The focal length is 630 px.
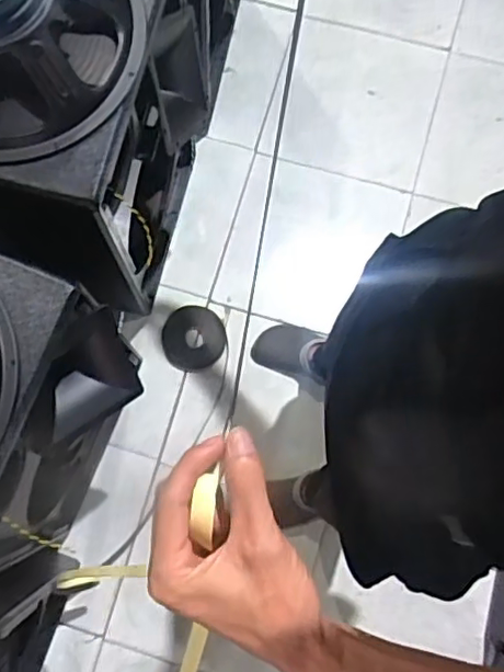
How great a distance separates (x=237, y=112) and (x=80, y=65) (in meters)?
0.784

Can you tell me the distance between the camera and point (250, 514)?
0.318 meters

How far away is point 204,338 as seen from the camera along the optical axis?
1.466 meters

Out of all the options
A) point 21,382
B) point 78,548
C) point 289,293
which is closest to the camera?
point 21,382

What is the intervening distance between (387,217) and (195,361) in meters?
0.588

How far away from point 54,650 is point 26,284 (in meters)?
0.904

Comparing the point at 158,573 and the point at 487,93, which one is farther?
the point at 487,93

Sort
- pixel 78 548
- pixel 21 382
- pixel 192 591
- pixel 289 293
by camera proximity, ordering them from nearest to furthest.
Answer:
pixel 192 591, pixel 21 382, pixel 78 548, pixel 289 293

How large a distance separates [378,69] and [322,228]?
423mm

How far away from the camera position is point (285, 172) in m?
1.524

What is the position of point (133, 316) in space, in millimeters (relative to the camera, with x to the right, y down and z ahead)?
(-277, -45, 1440)

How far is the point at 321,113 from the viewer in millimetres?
1556

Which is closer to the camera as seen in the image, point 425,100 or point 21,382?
point 21,382

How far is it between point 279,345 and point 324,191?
396mm

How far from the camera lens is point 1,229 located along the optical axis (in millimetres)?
1169

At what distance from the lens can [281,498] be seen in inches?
55.61

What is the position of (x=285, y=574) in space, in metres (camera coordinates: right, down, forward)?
(0.016, 0.120, 0.319)

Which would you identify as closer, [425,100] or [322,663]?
[322,663]

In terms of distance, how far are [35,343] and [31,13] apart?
394mm

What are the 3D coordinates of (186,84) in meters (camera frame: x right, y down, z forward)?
(-0.114, -0.428, 1.075)

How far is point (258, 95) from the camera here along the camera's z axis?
1.563 meters

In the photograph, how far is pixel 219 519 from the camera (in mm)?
341

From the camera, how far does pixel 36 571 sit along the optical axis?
1.026m
